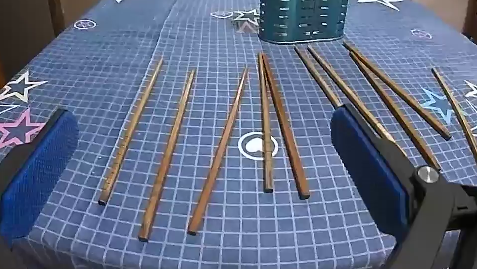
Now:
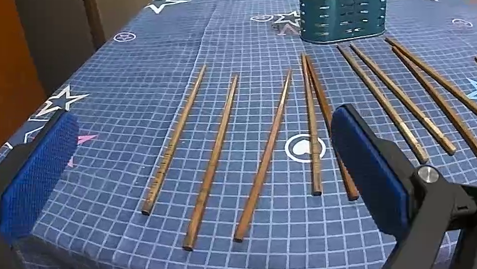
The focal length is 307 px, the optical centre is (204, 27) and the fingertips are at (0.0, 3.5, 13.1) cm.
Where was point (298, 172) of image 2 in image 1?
[250, 169]
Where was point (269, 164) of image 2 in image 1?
[222, 160]
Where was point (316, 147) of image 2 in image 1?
[269, 145]
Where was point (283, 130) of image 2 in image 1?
[237, 127]
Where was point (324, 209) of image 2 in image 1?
[275, 206]
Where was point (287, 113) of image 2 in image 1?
[242, 111]
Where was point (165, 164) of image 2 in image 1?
[120, 155]
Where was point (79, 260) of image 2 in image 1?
[39, 249]
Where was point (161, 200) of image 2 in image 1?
[117, 191]
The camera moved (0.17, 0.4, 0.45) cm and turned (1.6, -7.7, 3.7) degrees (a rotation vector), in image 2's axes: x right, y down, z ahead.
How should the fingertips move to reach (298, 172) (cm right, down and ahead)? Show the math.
Match in image 1: (250, 169)
Lens distortion: too large to triangulate
Depth by eye ~ 22.1 cm
Right of the camera ~ 7.6 cm
Down from the camera ~ 11.7 cm
From the fingertips = (right, down, depth) - fingertips = (7.6, 11.7, 22.1) - (0.0, 3.5, 13.1) = (7.6, 8.2, 9.0) cm
Between the fingers? no
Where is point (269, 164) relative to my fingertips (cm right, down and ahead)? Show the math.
Match in image 1: (222, 160)
Lens distortion: too large to triangulate
Depth by eye ~ 23.5 cm
Right of the camera ~ 5.4 cm
Down from the camera ~ 11.4 cm
From the fingertips = (right, down, depth) - fingertips = (5.4, 11.4, 23.5) - (0.0, 3.5, 13.1) = (5.4, 7.9, 10.4) cm
Between the fingers? no
